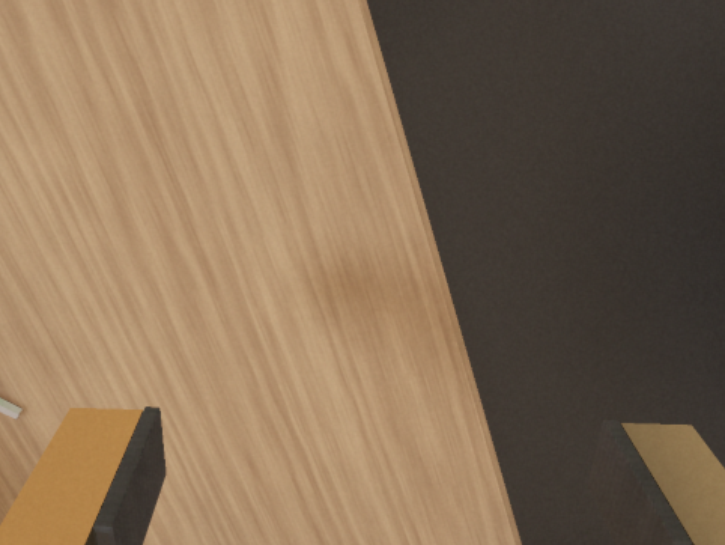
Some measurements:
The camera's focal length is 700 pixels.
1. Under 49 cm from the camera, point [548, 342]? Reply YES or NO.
NO.
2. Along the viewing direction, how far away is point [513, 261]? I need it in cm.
Roughly 94.4 cm.
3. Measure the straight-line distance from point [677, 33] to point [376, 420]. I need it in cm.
Roughly 81.6 cm.
